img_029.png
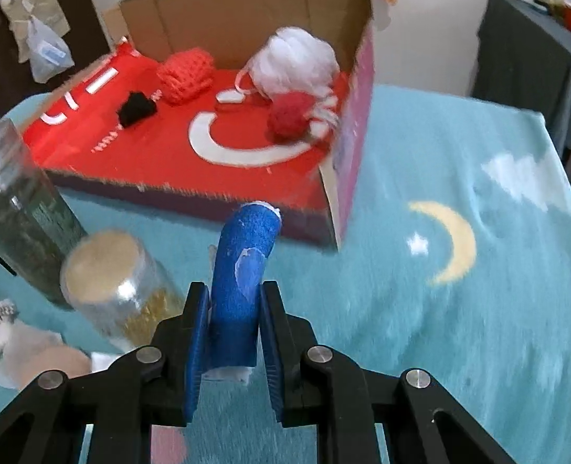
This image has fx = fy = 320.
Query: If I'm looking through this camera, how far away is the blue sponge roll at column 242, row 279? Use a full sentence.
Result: The distance between the lens and the blue sponge roll at column 242, row 279 is 11.6 centimetres.
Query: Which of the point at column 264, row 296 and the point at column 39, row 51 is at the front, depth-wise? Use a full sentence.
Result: Of the point at column 264, row 296 and the point at column 39, row 51, nearest the camera position is the point at column 264, row 296.
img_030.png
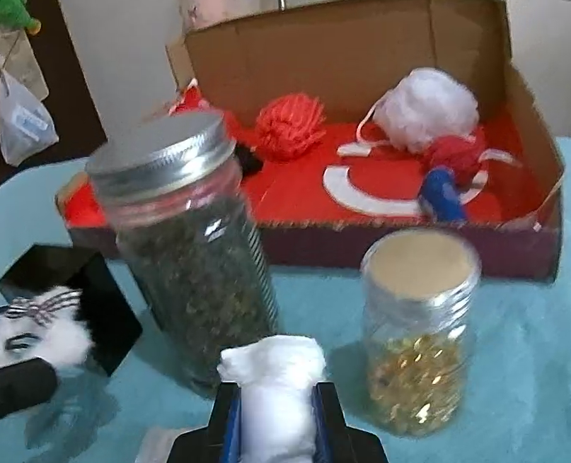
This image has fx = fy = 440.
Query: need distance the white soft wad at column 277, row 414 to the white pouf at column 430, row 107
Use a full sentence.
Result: As the crow flies, the white soft wad at column 277, row 414 to the white pouf at column 430, row 107 is 31.5 centimetres.
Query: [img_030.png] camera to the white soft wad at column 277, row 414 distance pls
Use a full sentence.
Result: Looking through the camera, the white soft wad at column 277, row 414 is about 10.3 centimetres away.
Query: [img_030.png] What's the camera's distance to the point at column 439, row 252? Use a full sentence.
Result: The distance from the camera to the point at column 439, row 252 is 14.2 centimetres.
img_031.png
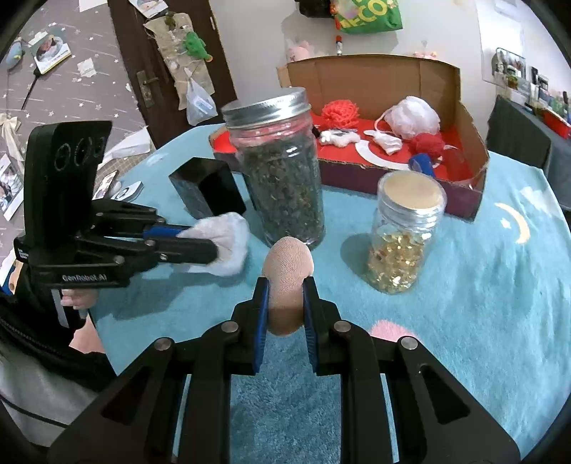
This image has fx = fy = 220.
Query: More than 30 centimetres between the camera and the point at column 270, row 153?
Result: nope
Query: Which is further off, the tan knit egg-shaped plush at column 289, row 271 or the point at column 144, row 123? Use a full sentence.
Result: Out of the tan knit egg-shaped plush at column 289, row 271 and the point at column 144, row 123, the one further from the camera is the point at column 144, row 123.
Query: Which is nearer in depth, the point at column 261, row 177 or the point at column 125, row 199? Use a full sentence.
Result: When the point at column 261, row 177 and the point at column 125, row 199 are compared by distance to the camera, the closer is the point at column 261, row 177.
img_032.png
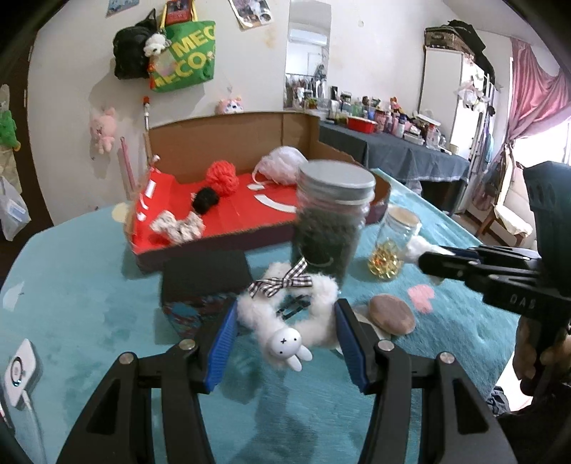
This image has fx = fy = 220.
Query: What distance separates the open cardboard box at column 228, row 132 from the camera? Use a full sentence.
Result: The estimated depth of the open cardboard box at column 228, row 132 from the camera is 38.6 centimetres.
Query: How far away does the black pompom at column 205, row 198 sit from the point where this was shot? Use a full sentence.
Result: From where the picture was taken, the black pompom at column 205, row 198 is about 31.2 centimetres away.
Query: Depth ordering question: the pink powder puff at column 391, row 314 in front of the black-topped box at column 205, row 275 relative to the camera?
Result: nope
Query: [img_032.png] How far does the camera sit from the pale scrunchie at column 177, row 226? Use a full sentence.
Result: The pale scrunchie at column 177, row 226 is at a depth of 25.4 centimetres.
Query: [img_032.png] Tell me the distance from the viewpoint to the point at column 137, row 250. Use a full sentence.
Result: Measured from the camera, the point at column 137, row 250 is 19.5 centimetres away.
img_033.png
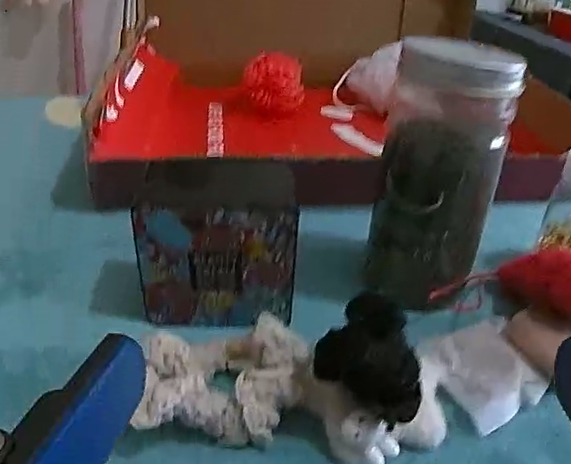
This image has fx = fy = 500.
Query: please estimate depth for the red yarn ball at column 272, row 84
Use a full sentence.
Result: The camera sees the red yarn ball at column 272, row 84 at a depth of 42.7 centimetres.
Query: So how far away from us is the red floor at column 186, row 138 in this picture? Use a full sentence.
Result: From the lens, the red floor at column 186, row 138 is about 39.8 centimetres away.
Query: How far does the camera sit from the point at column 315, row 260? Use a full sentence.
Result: The distance from the camera to the point at column 315, row 260 is 27.4 centimetres.
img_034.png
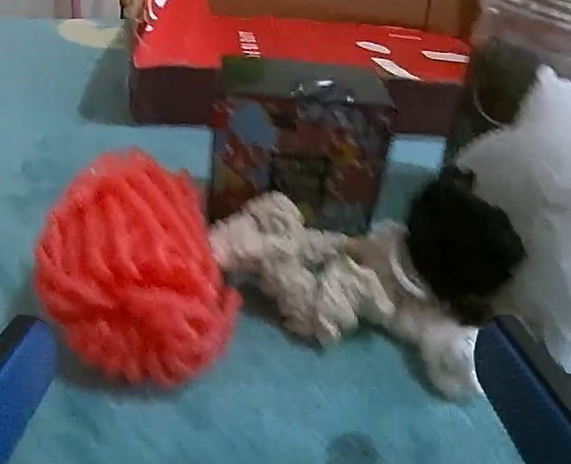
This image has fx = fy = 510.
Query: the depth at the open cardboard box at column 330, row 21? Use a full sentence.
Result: The open cardboard box at column 330, row 21 lies at roughly 49.8 centimetres from the camera.
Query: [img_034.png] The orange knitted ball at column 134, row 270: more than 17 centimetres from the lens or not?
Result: nope
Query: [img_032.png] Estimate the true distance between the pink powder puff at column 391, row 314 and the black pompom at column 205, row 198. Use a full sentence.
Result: The distance of the pink powder puff at column 391, row 314 from the black pompom at column 205, row 198 is about 29.2 centimetres.
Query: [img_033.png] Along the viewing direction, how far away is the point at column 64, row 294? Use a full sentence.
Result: The image puts the point at column 64, row 294 at a depth of 23.4 centimetres.
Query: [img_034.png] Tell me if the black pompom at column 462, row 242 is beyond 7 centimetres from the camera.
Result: yep
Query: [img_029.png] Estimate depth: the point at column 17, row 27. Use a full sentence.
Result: The depth of the point at column 17, row 27 is 81.5 centimetres.
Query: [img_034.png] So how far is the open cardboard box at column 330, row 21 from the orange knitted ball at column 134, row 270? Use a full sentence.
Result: The straight-line distance between the open cardboard box at column 330, row 21 and the orange knitted ball at column 134, row 270 is 44.6 centimetres.
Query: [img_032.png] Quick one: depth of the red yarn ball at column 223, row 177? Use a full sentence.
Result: The z-distance from the camera to the red yarn ball at column 223, row 177 is 34.7 centimetres.
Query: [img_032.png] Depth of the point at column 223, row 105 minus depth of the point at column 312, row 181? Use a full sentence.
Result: The offset in depth of the point at column 223, row 105 relative to the point at column 312, row 181 is 83.2 centimetres.
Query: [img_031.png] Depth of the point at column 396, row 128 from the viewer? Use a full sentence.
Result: The range from the camera to the point at column 396, row 128 is 29.3 centimetres.
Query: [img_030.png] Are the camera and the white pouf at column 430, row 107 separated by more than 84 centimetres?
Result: nope
